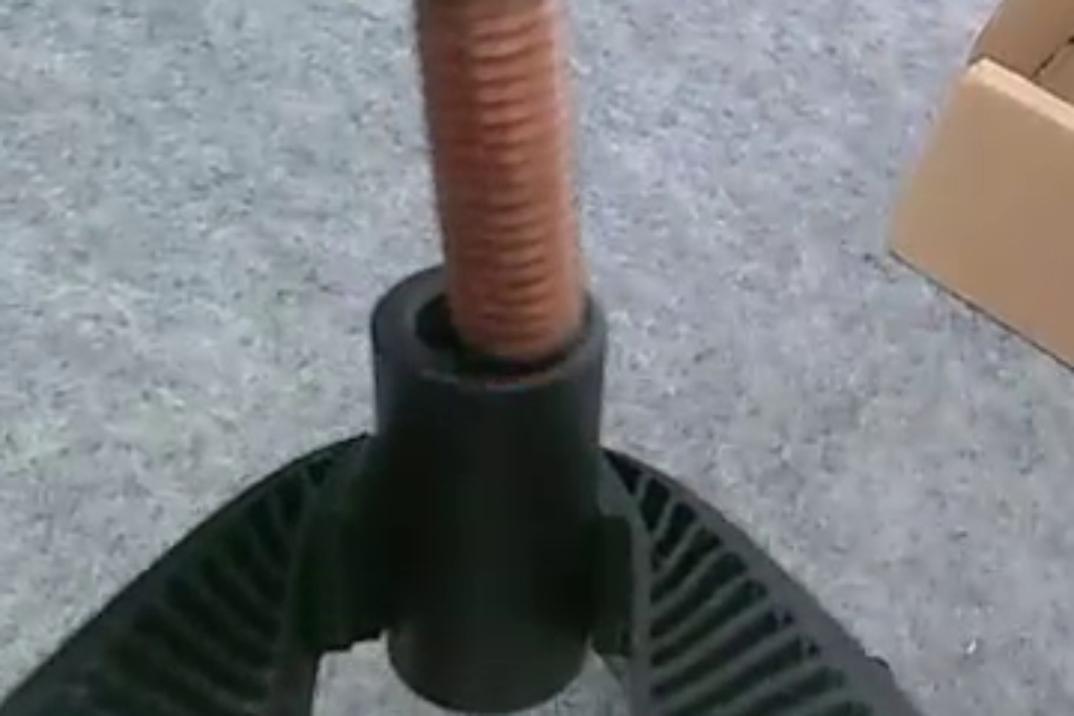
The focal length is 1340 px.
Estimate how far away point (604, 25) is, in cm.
41.4
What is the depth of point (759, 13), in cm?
42.8
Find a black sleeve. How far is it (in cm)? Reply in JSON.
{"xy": [484, 416], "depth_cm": 10.9}
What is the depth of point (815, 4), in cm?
43.6
